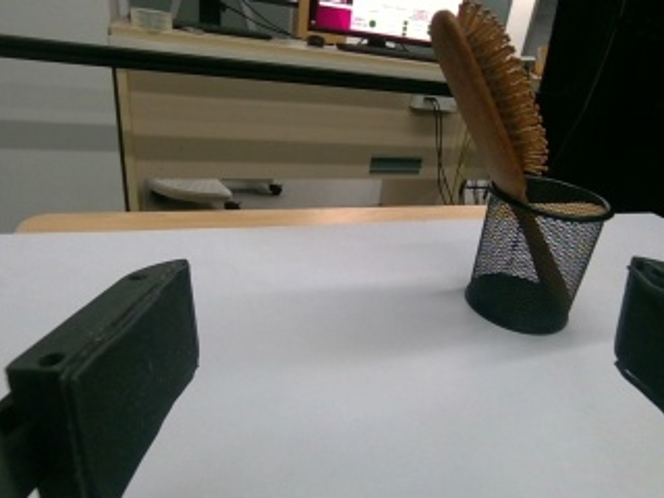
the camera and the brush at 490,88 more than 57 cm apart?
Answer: No.
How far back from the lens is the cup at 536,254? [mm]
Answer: About 305 mm.
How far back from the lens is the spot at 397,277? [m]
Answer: About 0.389 m.
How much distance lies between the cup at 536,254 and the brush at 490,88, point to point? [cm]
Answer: About 11.7 cm.
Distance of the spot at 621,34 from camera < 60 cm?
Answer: No.
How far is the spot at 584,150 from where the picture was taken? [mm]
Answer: About 1413 mm.
